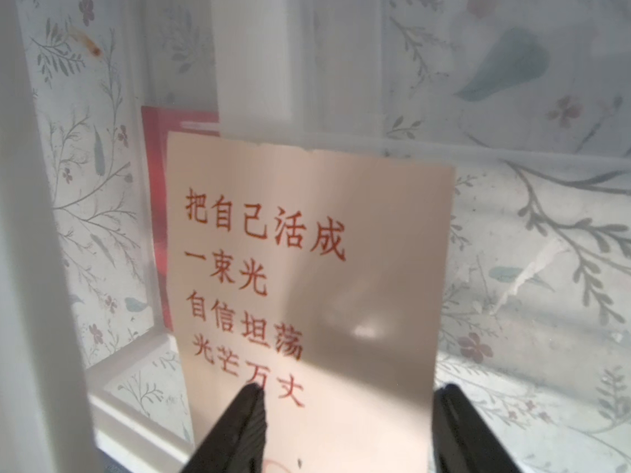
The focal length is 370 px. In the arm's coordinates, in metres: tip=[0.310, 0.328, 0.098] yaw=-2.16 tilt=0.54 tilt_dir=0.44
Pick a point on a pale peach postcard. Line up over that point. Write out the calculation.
Pale peach postcard: pixel (310, 305)
Spot straight below the gripper: (366, 393)
Gap right in the picture ≈ -0.017 m
Gap up in the picture ≈ 0.020 m
Picture right, in the arm's axes = (cos(yaw), sin(yaw)) = (cos(-2.16), sin(-2.16)) = (-0.556, -0.831)
Picture up, in the arm's axes = (-sin(yaw), cos(yaw)) = (0.831, -0.556)
Move = gap right × picture right + gap up × picture up = -0.017 × (-0.556, -0.831) + 0.020 × (0.831, -0.556) = (0.026, 0.003) m
Goal = tip + move = (0.310, 0.328) + (0.026, 0.003) = (0.336, 0.331) m
Length of the move = √(0.026² + 0.003²) = 0.026 m
Already lined up (within 0.02 m)? 0.026 ≥ 0.02, so no
